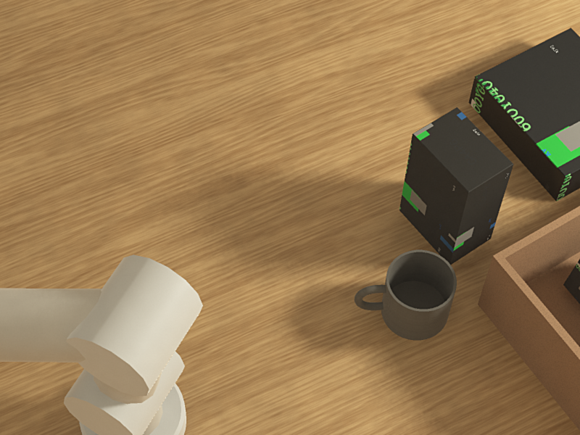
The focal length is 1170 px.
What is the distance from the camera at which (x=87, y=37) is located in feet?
5.542

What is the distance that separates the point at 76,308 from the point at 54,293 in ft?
0.107

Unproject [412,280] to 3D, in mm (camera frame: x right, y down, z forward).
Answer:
(155, 79, 1474)

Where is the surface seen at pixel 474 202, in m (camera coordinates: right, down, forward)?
(0.219, -0.018, 1.385)

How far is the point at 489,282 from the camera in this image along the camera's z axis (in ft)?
4.612

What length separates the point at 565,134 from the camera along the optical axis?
1.534m

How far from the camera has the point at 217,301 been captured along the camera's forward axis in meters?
1.462

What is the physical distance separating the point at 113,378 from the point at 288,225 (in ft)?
1.506

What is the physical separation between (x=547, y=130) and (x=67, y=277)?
25.62 inches

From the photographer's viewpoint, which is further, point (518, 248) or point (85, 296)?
point (518, 248)

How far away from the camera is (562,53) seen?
1.609 metres

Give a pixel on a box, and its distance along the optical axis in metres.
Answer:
(538,109), 1.556 metres

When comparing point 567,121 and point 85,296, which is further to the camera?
point 567,121

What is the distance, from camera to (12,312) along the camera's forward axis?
111.0cm

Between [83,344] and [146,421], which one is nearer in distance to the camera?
[83,344]

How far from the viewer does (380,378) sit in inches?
55.46

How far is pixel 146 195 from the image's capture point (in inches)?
60.81

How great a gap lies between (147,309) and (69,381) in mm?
356
